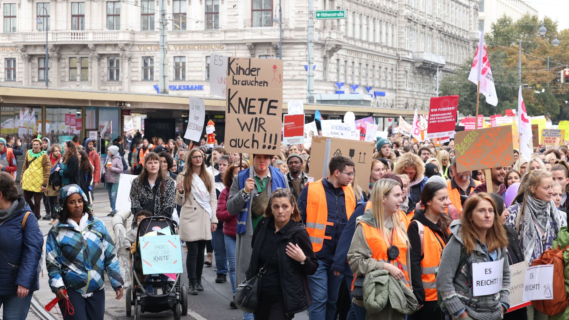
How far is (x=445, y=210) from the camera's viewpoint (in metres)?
5.89

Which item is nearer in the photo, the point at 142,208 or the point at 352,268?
the point at 352,268

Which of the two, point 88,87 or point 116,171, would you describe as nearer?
point 116,171

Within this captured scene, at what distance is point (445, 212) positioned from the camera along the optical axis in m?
5.69

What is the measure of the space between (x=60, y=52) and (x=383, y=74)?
28027mm

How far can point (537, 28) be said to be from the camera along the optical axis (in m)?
74.6

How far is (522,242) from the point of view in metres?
5.96

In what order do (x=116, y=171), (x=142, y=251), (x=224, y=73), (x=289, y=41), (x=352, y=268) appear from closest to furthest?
(x=352, y=268) → (x=142, y=251) → (x=224, y=73) → (x=116, y=171) → (x=289, y=41)

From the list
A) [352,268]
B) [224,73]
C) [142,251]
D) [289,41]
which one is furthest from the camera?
[289,41]

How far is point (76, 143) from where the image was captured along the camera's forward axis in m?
20.7

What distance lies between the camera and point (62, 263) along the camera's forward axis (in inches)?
223

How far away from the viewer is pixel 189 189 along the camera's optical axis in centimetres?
877

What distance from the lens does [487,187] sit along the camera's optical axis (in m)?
7.61

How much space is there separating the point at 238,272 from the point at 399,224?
1954 mm

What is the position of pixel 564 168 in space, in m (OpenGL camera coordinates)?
(2.85, -0.09, -7.51)

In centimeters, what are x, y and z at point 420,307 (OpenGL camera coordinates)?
(100, -109, -543)

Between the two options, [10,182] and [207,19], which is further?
[207,19]

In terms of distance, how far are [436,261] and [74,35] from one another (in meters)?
53.6

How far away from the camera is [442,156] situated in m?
12.4

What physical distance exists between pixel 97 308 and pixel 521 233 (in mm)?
3434

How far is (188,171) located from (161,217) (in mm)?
1338

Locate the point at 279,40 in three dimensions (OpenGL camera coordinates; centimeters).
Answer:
(-38, 837, -5188)

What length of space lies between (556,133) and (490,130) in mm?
13065
